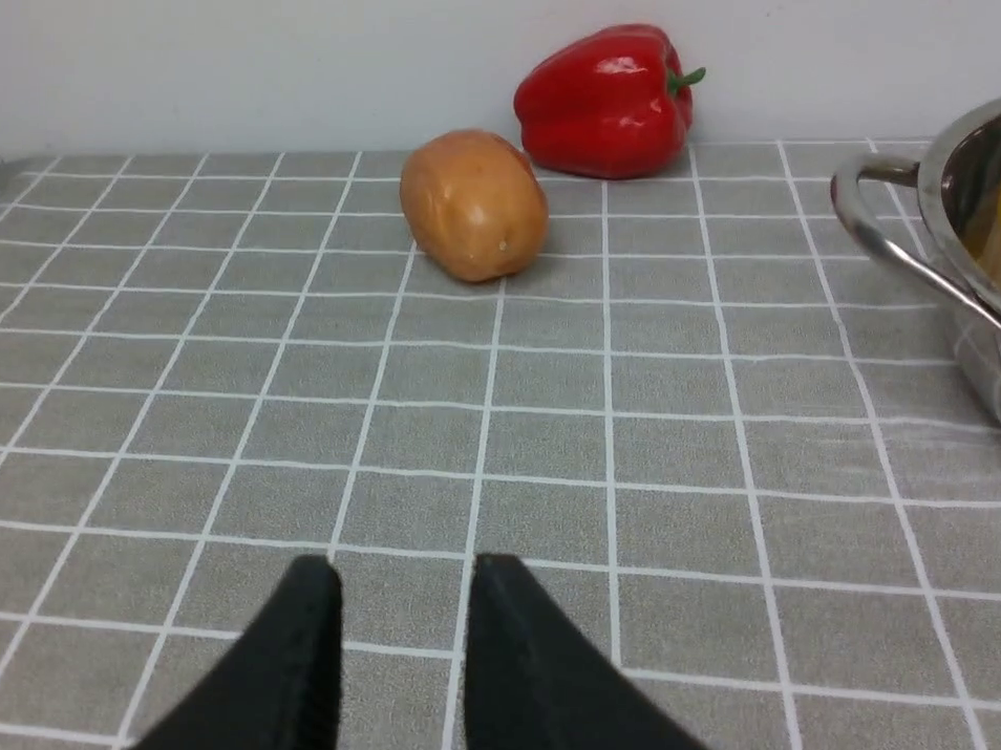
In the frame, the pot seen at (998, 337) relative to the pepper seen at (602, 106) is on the right.
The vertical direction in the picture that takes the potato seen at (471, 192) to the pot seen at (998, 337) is down.
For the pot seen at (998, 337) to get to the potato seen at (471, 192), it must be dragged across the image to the left.
